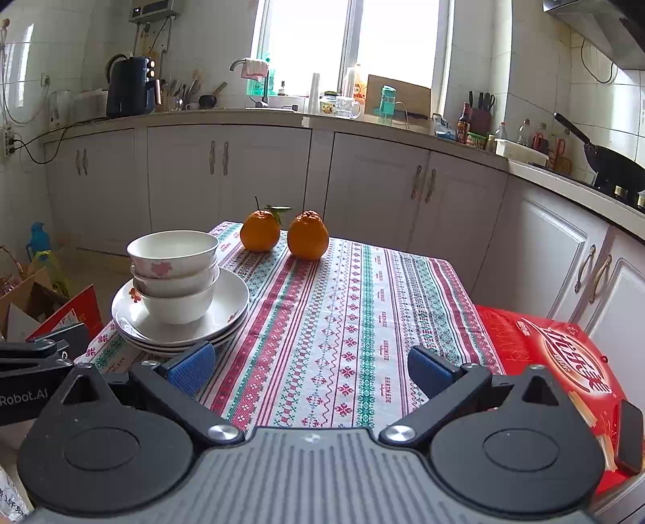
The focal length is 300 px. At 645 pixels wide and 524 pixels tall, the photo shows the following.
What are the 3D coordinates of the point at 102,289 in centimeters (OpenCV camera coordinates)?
(-110.9, 6.4, 130.1)

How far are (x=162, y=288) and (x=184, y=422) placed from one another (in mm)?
268

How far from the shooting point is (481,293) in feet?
3.978

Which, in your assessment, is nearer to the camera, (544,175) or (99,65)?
(544,175)

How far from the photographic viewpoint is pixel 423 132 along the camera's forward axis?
1349 mm

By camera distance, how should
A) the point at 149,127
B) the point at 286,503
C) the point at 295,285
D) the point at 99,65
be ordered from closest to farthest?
1. the point at 286,503
2. the point at 295,285
3. the point at 149,127
4. the point at 99,65

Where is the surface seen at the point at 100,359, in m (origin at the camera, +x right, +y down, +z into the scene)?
(-0.259, 0.100, 0.289)

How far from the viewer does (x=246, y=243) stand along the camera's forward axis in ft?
1.884

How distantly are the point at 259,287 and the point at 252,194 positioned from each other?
825mm

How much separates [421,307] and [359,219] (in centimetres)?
78.1

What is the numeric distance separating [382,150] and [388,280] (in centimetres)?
71.6

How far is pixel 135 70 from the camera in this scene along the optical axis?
38.03 inches

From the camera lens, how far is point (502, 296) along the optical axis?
40.38 inches

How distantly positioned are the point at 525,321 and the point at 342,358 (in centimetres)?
41.8

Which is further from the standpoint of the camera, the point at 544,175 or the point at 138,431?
the point at 544,175

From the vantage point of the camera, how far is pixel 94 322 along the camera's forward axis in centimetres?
76.8

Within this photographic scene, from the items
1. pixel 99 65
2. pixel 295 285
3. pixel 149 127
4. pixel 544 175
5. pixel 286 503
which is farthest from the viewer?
pixel 99 65

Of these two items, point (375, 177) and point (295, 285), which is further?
point (375, 177)

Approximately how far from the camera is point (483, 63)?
3.833ft

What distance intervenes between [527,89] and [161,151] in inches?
70.77

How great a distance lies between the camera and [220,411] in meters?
0.270

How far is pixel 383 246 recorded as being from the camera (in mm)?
1257

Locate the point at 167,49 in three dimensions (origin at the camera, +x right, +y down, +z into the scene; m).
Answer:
(-0.877, -1.365, 1.253)
